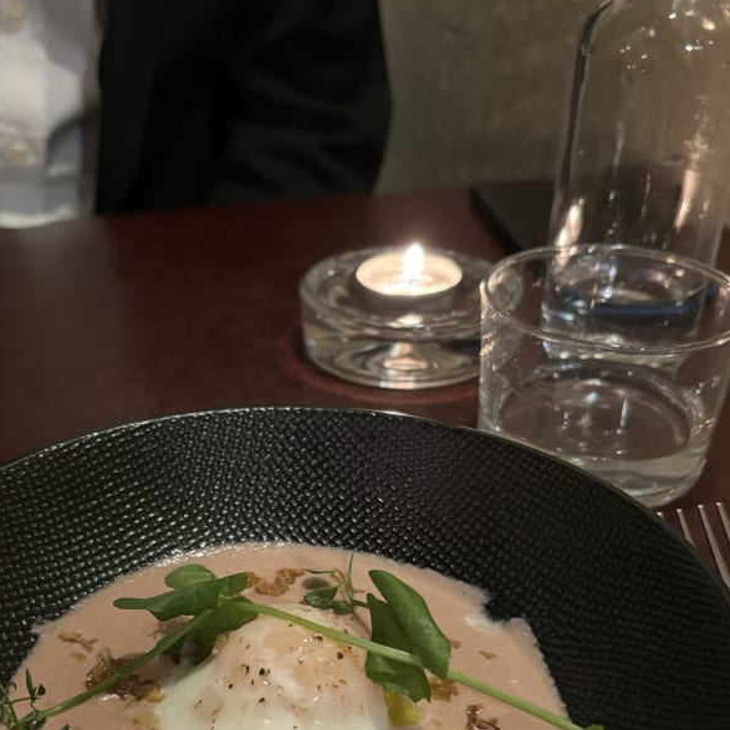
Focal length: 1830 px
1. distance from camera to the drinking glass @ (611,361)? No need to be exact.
60 cm
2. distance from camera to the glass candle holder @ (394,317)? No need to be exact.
65 cm
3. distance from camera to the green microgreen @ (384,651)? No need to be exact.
46 cm
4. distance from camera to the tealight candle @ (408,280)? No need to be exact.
65 cm
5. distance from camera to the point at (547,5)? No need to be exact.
85 cm
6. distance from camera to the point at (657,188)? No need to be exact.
66 cm
